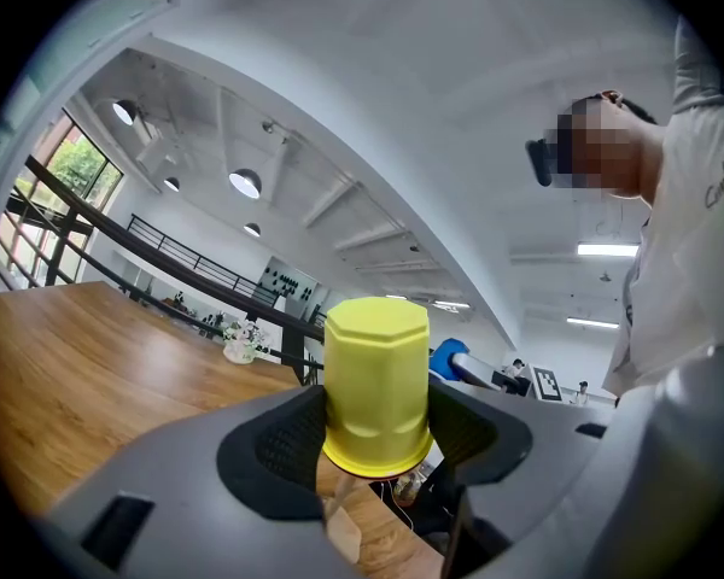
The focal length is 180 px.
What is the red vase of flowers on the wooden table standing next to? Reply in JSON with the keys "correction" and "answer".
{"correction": "The vase is white, not red.", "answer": "It stands by the dark railing at the edge of the table."}
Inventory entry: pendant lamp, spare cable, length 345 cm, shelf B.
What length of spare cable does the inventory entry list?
The entry lists a spare cable length of 345 cm.
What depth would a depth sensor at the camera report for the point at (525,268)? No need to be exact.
About 293 centimetres
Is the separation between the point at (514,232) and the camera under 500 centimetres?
Yes
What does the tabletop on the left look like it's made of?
Wood, or a wood-look surface
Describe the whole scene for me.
A gripper holds an upturned cup in a bright, high-ceilinged room with white walls and hanging lamps. A wooden table with flowers on it is to the left, beside a dark railing and a large window. A person in a light top stands on the right, and a few other people are in the background.
